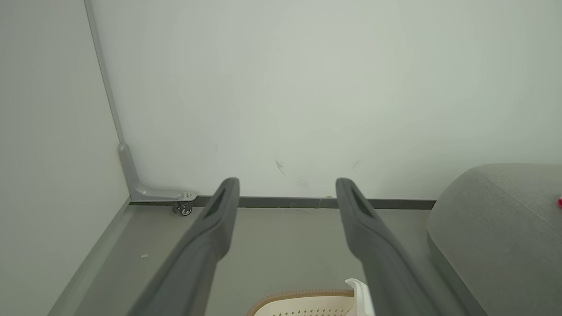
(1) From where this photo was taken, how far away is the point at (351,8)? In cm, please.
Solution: Roughly 62.7 cm
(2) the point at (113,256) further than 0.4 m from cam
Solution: Yes
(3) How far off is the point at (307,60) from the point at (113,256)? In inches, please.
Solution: Roughly 31.1 in
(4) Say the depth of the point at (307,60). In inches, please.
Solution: Roughly 27.3 in
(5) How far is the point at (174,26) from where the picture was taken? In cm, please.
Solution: Roughly 64.4 cm
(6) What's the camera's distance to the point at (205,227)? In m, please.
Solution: Roughly 0.077 m
